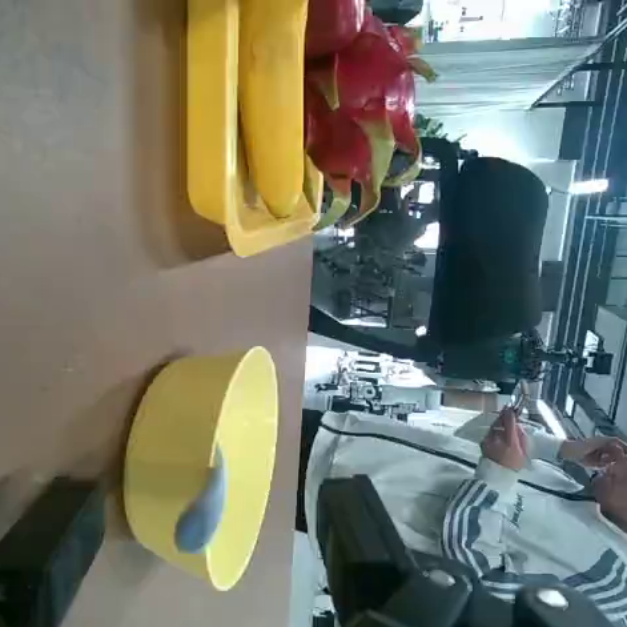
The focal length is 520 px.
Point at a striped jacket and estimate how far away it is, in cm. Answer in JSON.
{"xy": [523, 529], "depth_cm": 110.0}
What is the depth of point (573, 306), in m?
5.718
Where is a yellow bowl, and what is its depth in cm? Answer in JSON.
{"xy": [207, 405], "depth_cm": 21.9}
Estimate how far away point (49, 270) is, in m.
0.174
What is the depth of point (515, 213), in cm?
109.7
